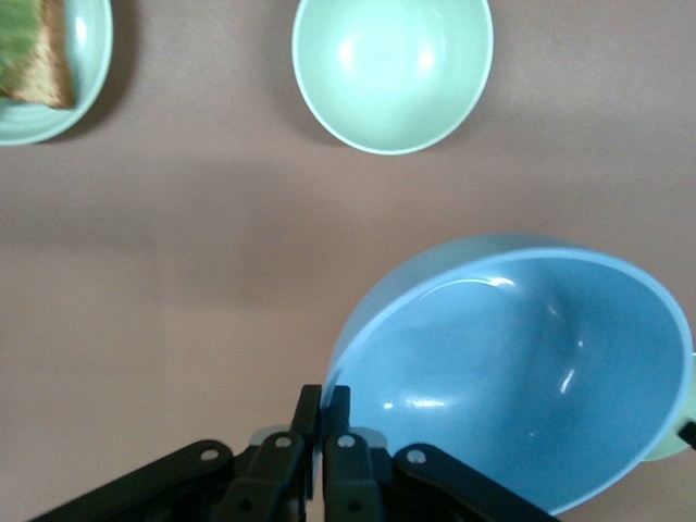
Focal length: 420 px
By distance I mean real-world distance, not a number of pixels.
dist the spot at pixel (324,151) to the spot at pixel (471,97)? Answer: I'd say 5.0 inches.
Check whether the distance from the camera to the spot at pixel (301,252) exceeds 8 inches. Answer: yes
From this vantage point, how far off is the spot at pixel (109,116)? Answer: Maybe 13.5 inches.
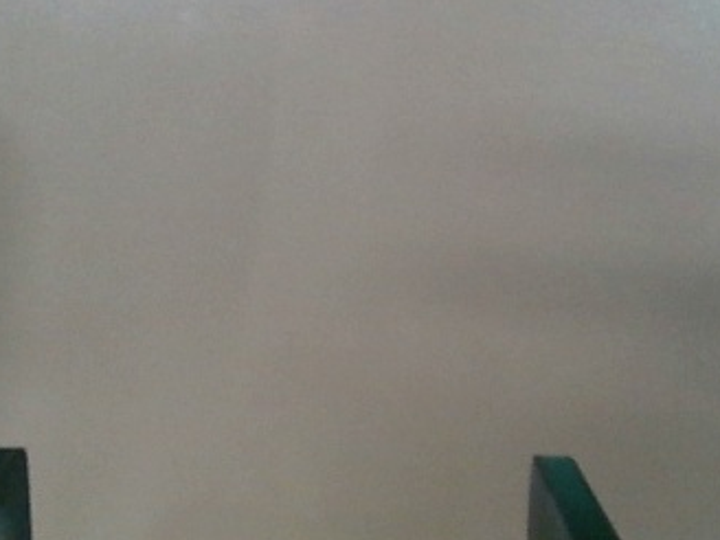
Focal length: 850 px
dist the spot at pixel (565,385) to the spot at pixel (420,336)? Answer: I'd say 4.6 inches.
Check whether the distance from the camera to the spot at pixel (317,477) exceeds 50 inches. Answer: no
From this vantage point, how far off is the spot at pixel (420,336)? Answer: Maybe 25.3 inches.
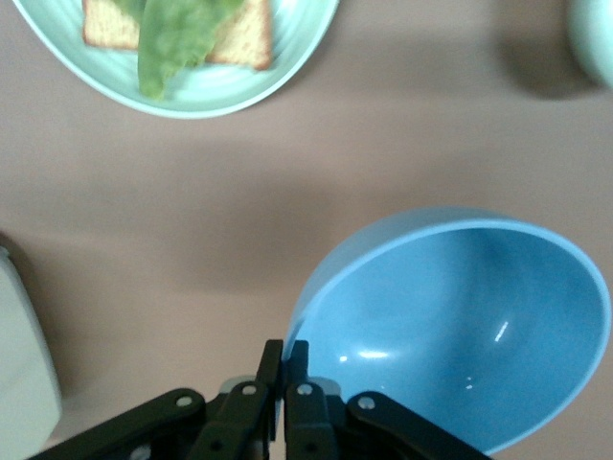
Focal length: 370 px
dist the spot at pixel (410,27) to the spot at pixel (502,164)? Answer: I'd say 5.0 inches.
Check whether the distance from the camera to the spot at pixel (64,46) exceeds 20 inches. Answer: no
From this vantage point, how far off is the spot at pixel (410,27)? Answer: Maybe 9.7 inches.
